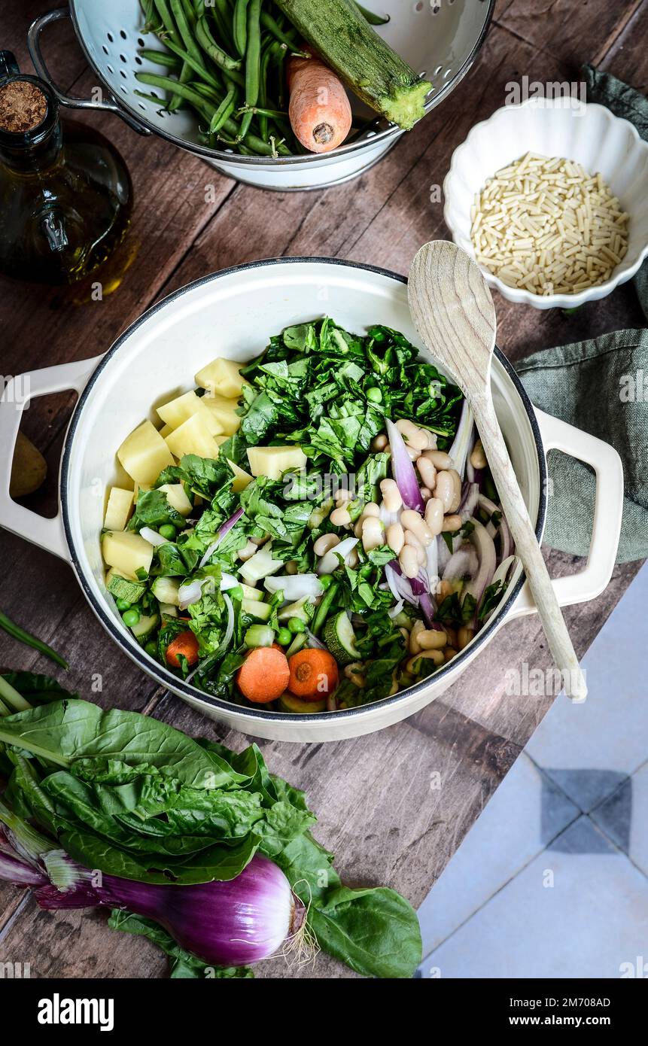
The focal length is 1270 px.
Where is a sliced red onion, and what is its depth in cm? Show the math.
Pixel: (404, 471)
Opposite edges: (388, 421), (418, 512)
Apparent size = sqrt((418 - 388)^2 + (512 - 421)^2) = 96 px
Real size: about 6.1 cm
Distance from the camera = focal length * real size / apparent size = 1270 * 6.1 / 96 = 80.7 cm
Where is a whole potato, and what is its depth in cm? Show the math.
Pixel: (26, 469)
Opposite edges: (23, 497), (28, 439)
Apparent size = sqrt((28 - 23)^2 + (497 - 439)^2) = 58 px
Real size: about 3.8 cm
Distance from the camera = focal length * real size / apparent size = 1270 * 3.8 / 58 = 83.2 cm
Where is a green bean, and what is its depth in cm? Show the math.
Pixel: (179, 90)
Opposite edges: (136, 72), (211, 109)
Apparent size = sqrt((211 - 136)^2 + (109 - 72)^2) = 84 px
Real size: about 5.4 cm
Distance from the camera = focal length * real size / apparent size = 1270 * 5.4 / 84 = 81.6 cm
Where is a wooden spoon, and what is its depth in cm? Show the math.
Pixel: (468, 362)
Opposite edges: (430, 243), (578, 697)
Apparent size = sqrt((578 - 430)^2 + (697 - 243)^2) = 478 px
Real size: about 28.9 cm
Distance from the camera = focal length * real size / apparent size = 1270 * 28.9 / 478 = 76.8 cm
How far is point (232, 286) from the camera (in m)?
0.798
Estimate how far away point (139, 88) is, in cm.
84.2
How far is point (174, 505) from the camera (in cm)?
81.4
